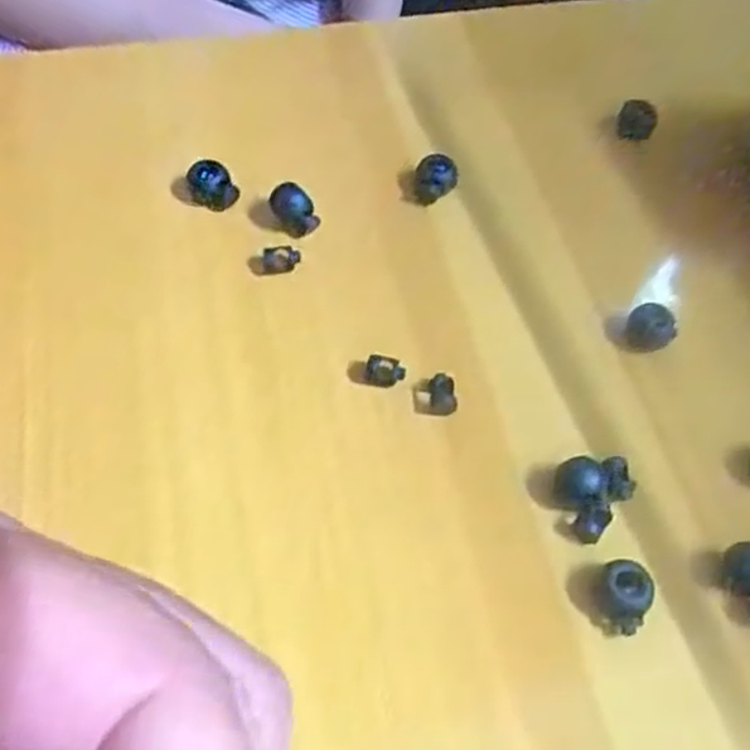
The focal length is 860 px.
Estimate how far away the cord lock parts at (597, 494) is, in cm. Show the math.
Edges: (589, 456), (589, 544)
Real span ≈ 2.6 cm
Span in the image = 544 - 456 = 88 px
Distance = focal length × real span / span in the image = 860 × 2.6 / 88 = 25.4 cm
